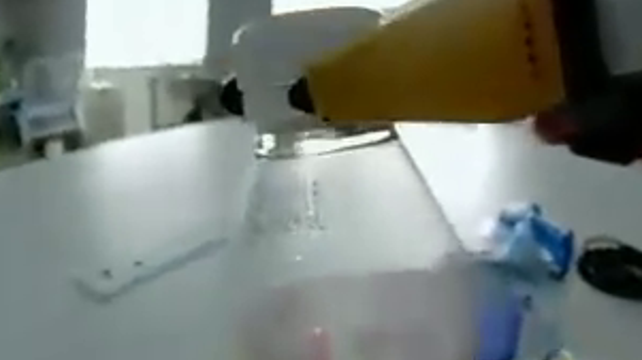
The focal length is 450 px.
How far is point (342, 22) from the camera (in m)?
0.08
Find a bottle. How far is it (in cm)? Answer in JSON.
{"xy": [355, 275], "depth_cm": 8.0}
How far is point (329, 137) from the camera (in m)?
0.09
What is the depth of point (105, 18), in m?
3.50
